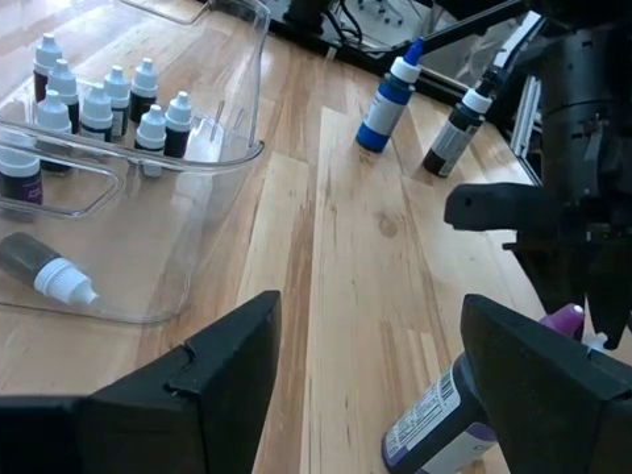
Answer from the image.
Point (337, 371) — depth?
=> roughly 23.6 cm
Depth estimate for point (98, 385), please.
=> roughly 18.8 cm
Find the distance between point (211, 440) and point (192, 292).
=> roughly 18.5 cm
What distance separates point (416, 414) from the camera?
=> roughly 19.0 cm
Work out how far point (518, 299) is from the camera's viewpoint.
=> roughly 35.1 cm
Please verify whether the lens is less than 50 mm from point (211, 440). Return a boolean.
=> false
